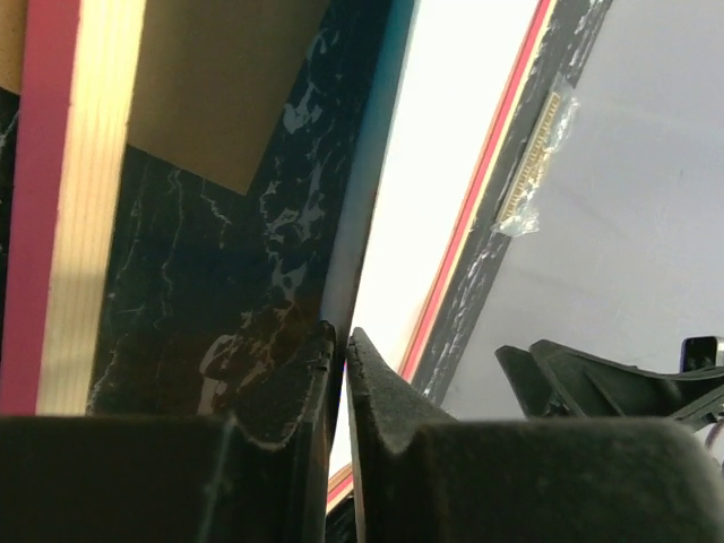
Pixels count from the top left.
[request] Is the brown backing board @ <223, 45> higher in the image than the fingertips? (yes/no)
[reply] yes
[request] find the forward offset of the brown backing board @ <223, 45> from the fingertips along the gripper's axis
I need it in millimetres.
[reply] 70 millimetres
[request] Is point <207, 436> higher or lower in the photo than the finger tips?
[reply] lower
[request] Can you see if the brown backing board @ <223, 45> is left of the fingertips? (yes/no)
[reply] yes
